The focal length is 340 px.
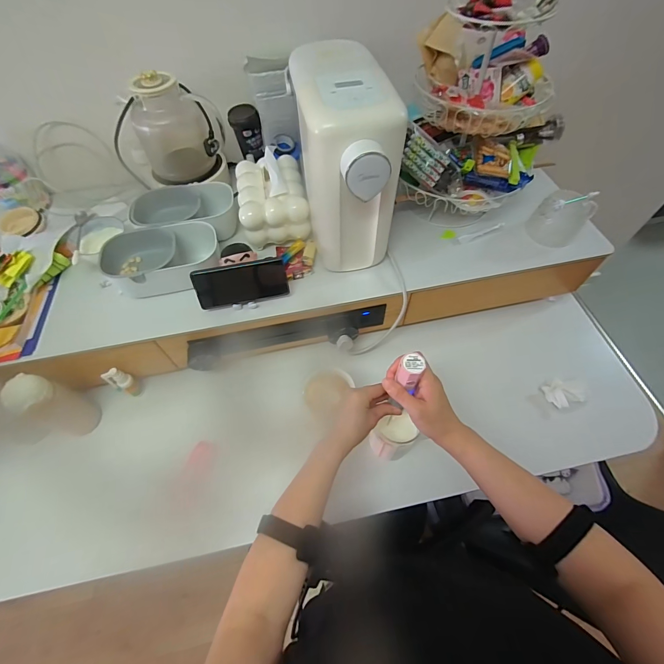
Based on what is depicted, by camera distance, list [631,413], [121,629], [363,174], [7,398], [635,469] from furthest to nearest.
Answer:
[635,469], [121,629], [631,413], [7,398], [363,174]

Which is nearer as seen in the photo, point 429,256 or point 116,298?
point 116,298

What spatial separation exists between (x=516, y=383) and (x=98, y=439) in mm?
897

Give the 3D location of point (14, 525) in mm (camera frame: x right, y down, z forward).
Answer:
(-627, 382, 669)

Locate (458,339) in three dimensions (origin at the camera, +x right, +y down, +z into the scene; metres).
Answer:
(0.283, 0.017, 0.761)

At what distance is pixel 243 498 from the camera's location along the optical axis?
0.857m

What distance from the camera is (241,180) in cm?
70.5

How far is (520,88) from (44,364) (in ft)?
3.228

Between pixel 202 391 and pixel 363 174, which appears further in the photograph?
pixel 202 391

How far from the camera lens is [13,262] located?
2.130 ft

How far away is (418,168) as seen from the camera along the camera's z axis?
61.0 cm

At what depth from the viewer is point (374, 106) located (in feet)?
1.493

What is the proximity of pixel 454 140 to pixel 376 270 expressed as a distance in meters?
0.330

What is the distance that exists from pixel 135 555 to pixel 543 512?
0.836 metres

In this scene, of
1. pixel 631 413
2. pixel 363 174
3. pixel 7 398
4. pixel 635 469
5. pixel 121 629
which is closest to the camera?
pixel 363 174

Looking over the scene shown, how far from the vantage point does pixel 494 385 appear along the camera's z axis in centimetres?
72.7

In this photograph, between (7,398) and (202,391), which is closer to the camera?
(7,398)

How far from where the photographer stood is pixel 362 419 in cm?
46.2

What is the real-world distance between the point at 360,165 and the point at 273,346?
0.418 m

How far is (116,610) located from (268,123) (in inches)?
60.00

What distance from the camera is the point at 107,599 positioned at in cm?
111.2

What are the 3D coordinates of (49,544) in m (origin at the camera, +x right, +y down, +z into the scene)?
(-0.575, 0.433, 0.690)

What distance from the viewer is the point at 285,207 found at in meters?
0.657
